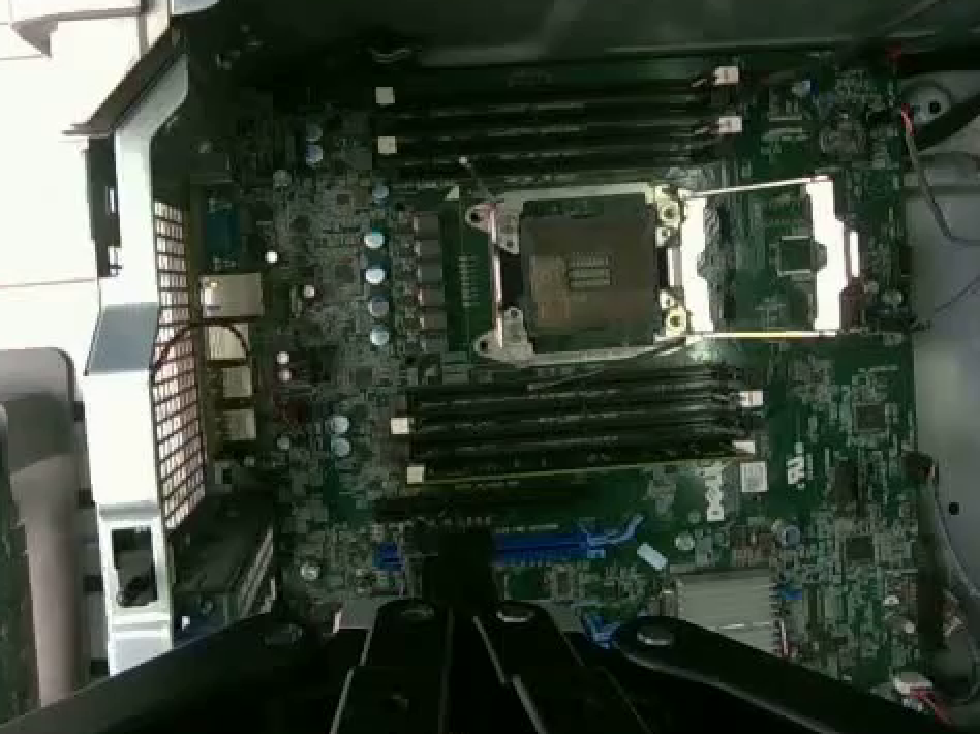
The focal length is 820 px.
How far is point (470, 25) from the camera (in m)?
0.303
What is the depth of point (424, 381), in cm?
35.3
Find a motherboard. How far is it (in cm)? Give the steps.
Location: (573, 313)
Edge pixels: (546, 66), (562, 603)
Size in pixels = √((562 - 546)² + (603 - 66)²) = 537 px
True size ≈ 23.4 cm
Depth = focal length · true size / size in pixels = 820 · 23.4 / 537 = 35.7 cm
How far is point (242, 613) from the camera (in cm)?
27.0
